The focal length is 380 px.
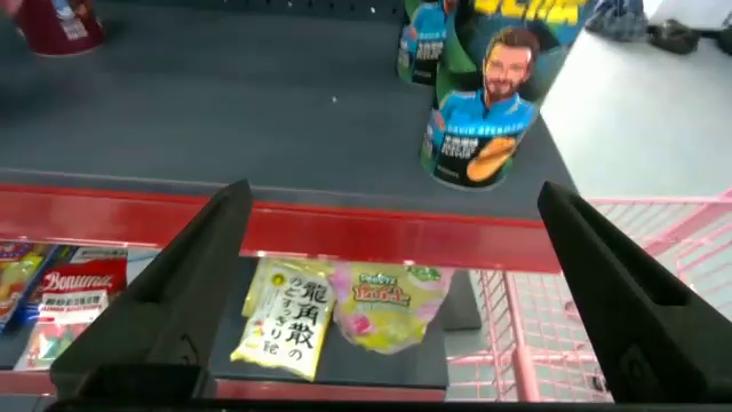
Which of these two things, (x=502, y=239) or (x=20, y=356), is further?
(x=20, y=356)

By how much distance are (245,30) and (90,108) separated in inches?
7.31

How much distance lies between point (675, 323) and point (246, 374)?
1.927ft

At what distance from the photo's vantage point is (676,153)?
6.268ft

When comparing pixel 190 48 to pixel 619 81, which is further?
pixel 619 81

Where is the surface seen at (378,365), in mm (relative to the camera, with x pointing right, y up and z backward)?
(24, -247, -583)

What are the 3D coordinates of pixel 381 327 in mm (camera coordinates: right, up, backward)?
(27, -178, -553)

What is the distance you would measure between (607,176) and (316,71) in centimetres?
185.5

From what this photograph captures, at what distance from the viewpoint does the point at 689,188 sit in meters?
1.749

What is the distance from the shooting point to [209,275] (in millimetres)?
94

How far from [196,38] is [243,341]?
423mm

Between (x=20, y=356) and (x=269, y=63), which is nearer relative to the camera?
(x=269, y=63)

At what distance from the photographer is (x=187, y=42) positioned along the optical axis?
38.1 centimetres

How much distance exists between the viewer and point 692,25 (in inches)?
108.58

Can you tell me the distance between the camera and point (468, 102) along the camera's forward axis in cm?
21.5

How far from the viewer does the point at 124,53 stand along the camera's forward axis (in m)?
0.356

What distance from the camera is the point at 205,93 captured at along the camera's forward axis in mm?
318

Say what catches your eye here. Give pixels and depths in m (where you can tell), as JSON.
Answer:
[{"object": "blue-green can", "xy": [486, 103], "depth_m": 0.212}, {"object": "pink wire cart", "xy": [562, 332]}]
